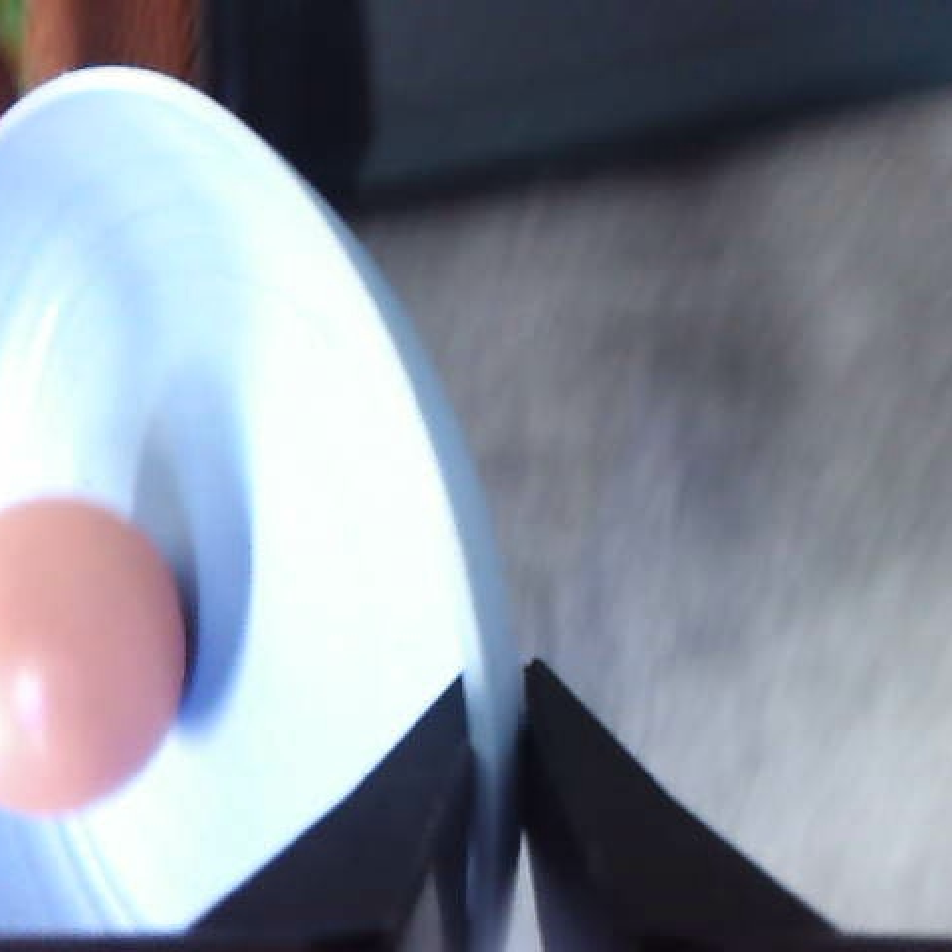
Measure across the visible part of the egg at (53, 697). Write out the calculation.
Physical span ~ 5.9 cm
Endpoints: (53, 498), (53, 812)
Apparent span = 812 - 498 = 314 px
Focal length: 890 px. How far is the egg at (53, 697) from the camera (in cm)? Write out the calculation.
Depth = focal length * physical span / apparent span = 890 * 5.9 / 314 = 16.7 cm
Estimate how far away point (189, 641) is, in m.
0.182
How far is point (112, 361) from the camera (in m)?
0.183
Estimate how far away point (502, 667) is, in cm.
9.7
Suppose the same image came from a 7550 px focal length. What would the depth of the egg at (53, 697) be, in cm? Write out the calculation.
Depth = focal length * physical span / apparent span = 7550 * 5.9 / 314 = 141.9 cm
